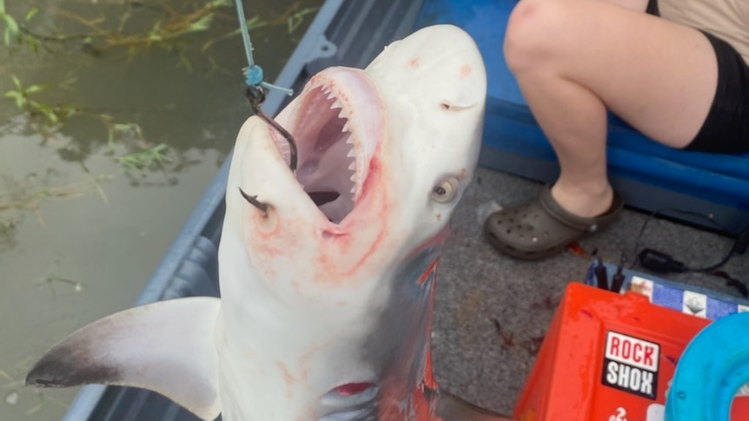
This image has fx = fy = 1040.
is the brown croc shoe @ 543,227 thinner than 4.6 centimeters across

No

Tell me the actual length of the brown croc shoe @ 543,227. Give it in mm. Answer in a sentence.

Based on the photo, the length of the brown croc shoe @ 543,227 is estimated at 235 millimeters.

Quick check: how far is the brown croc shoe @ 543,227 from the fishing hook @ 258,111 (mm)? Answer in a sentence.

In the real scene, the brown croc shoe @ 543,227 and the fishing hook @ 258,111 are separated by 883 millimeters, point to point.

